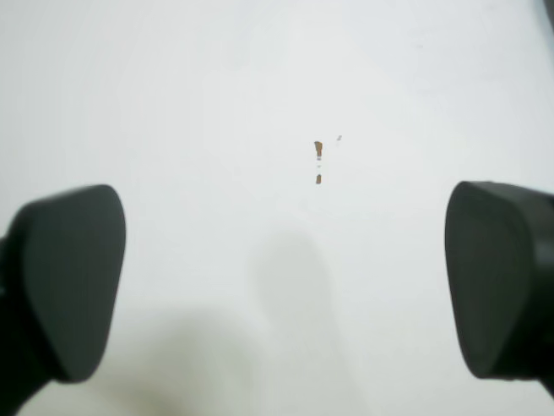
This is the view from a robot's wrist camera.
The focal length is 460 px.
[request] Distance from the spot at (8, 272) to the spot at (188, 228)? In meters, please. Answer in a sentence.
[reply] I get 0.155 m.
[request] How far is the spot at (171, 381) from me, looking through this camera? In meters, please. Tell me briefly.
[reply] 0.197 m, roughly.
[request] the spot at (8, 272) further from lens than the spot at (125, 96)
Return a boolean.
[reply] false
